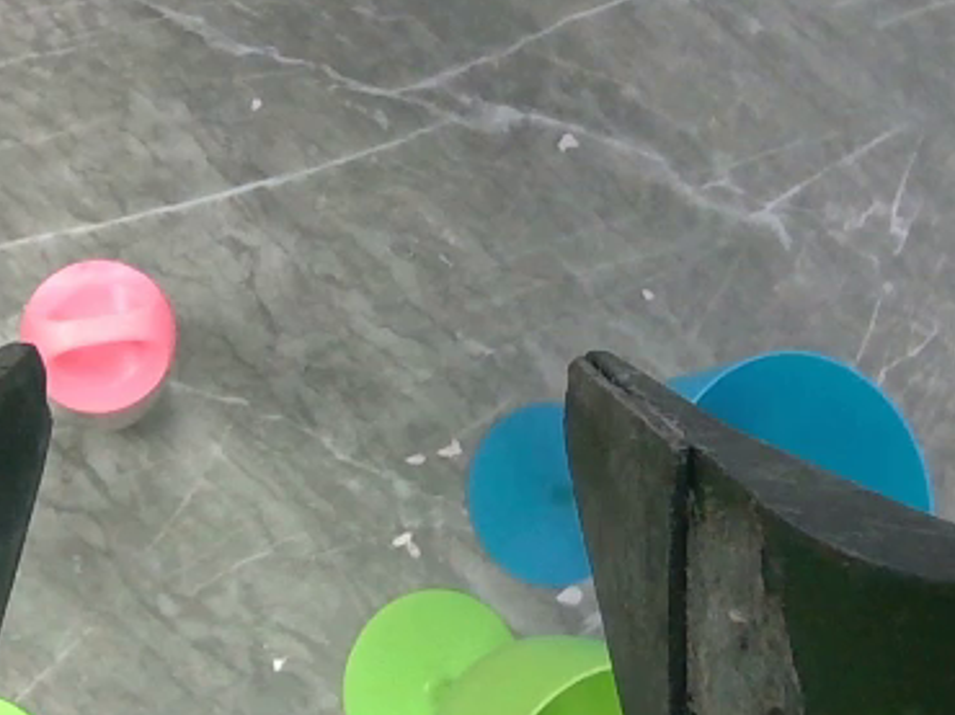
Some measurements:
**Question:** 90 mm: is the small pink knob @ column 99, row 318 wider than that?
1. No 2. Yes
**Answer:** 1

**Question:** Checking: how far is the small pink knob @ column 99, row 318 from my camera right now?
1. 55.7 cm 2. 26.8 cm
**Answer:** 2

